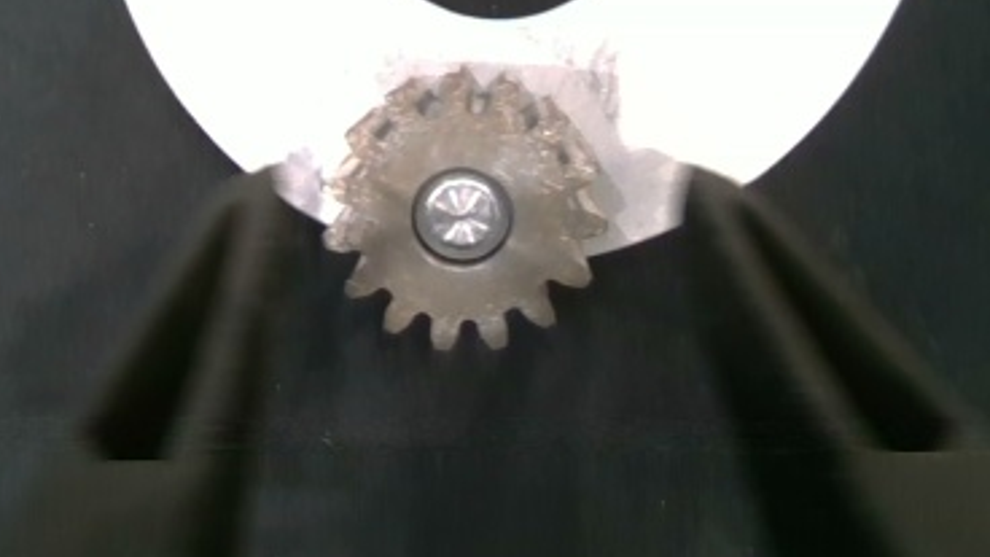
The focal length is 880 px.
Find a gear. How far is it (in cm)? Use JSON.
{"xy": [469, 219], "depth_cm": 11.7}
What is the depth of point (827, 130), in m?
0.152
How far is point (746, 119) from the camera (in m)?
0.146
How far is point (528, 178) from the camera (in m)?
0.115
